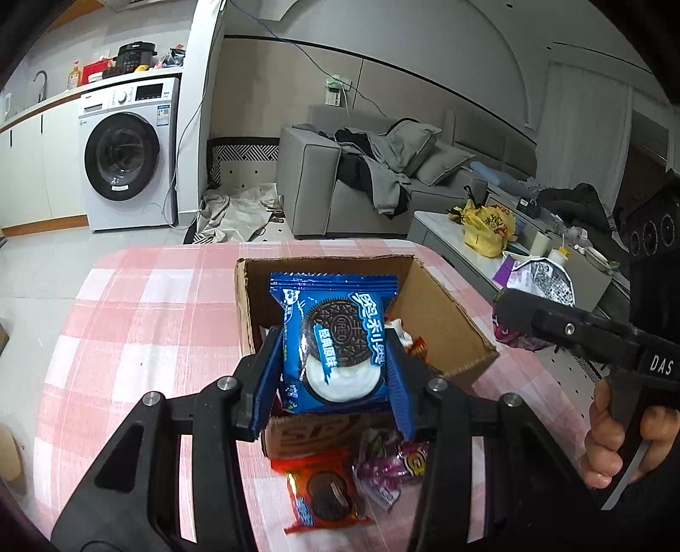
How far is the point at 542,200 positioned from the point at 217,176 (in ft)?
11.257

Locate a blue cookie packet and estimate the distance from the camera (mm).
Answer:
[335, 344], 110 mm

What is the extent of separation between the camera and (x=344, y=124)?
2.107 meters

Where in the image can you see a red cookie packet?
(322, 497)

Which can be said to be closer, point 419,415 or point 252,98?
point 419,415

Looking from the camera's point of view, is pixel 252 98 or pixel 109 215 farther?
pixel 252 98

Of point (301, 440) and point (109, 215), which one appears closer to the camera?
point (301, 440)

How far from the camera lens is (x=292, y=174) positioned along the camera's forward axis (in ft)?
5.166

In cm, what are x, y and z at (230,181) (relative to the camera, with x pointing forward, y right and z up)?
(217.4, -93.9, 75.7)

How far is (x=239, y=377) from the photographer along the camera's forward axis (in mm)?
83

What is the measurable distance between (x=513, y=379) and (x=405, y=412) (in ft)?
1.357

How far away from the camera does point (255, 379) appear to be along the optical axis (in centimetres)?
8.3

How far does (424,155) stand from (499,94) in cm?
222.6

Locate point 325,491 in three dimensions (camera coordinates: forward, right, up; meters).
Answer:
(0.171, -0.008, -0.201)

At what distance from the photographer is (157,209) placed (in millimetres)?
1431

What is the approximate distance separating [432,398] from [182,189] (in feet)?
5.919

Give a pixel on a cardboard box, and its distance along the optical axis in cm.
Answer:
(437, 314), 31.7 cm

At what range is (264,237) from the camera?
1.529m

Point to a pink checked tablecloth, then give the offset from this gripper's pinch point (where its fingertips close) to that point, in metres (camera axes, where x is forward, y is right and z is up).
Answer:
(140, 322), offset (0.187, -0.294, -0.051)

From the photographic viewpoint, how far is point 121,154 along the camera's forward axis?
1197 millimetres

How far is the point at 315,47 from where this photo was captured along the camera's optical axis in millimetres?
1718
